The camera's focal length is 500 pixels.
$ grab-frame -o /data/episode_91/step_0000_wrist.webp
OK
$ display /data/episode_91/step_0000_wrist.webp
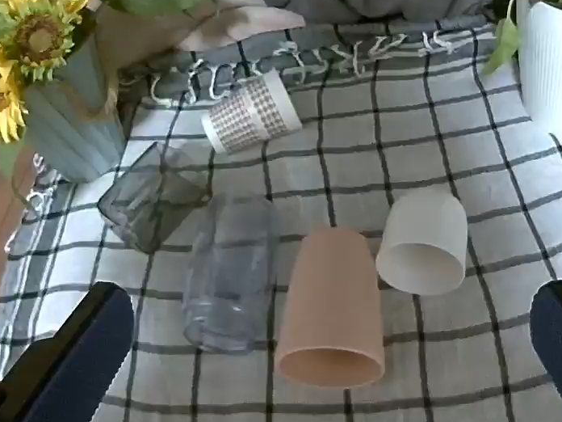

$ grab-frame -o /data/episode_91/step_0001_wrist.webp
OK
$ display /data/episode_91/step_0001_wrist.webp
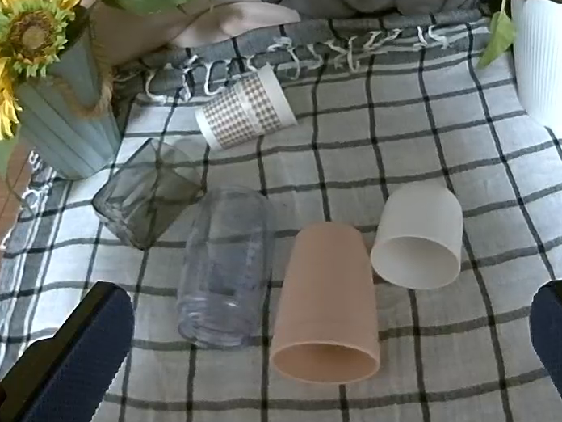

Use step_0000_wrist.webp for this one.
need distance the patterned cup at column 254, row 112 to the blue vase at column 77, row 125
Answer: About 7.5 in
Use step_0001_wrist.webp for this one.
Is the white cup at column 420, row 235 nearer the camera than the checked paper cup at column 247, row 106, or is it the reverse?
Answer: The white cup
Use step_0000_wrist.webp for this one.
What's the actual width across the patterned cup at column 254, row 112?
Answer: About 2.3 in
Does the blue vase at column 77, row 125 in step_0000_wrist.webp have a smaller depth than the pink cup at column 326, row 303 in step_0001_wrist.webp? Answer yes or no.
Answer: No
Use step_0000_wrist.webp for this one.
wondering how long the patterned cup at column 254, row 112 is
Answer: About 3.7 in
